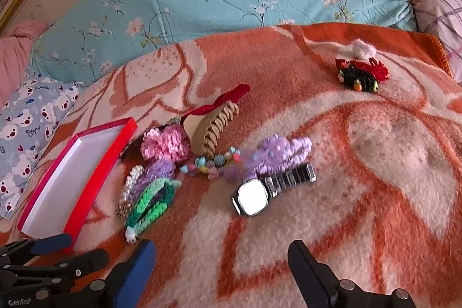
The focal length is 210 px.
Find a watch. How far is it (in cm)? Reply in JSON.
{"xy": [251, 197], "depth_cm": 18.8}
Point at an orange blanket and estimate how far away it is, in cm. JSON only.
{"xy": [394, 211], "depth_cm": 13.2}
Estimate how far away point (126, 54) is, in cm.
53.1
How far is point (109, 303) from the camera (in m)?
0.06
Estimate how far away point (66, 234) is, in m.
0.20
